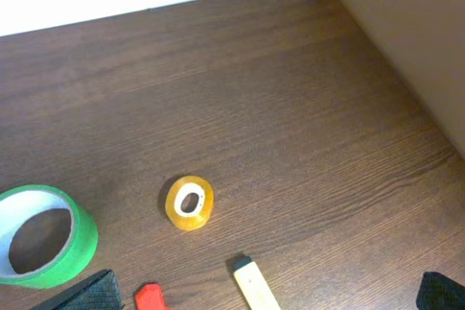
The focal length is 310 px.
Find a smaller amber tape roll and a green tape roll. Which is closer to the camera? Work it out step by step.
Smaller amber tape roll: at (190, 221), depth ≈ 33.6 cm
Green tape roll: at (30, 200), depth ≈ 30.2 cm
Depths: 30.2 < 33.6
Answer: green tape roll
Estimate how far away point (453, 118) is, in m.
0.45
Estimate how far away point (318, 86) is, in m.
0.47
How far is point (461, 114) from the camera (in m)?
0.44
